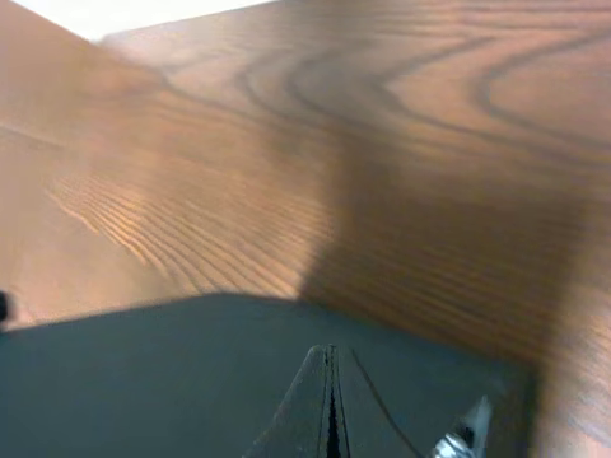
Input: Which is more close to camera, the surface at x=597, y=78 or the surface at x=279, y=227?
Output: I'd say the surface at x=597, y=78.
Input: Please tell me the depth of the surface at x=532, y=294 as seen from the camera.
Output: Its depth is about 244 millimetres.
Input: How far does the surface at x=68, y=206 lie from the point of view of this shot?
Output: Estimated at 745 millimetres.
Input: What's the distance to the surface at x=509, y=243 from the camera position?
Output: Somewhere near 258 millimetres.
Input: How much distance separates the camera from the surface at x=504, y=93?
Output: It's about 279 millimetres away.
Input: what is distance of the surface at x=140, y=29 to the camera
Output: About 704 millimetres from the camera.
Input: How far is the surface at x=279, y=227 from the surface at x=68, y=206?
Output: Straight line: 525 millimetres.
